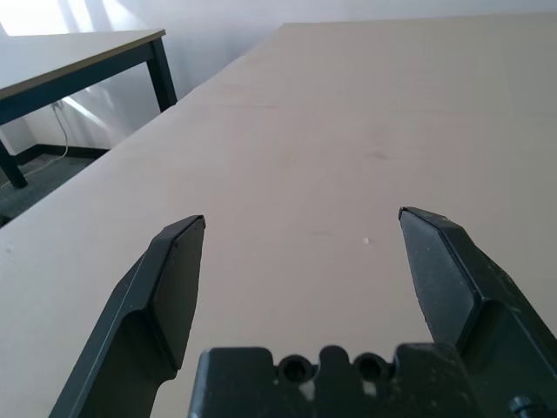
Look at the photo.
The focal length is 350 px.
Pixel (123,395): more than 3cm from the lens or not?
yes
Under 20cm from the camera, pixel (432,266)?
yes
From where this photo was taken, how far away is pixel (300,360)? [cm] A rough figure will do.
6cm
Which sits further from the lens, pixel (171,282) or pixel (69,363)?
pixel (69,363)
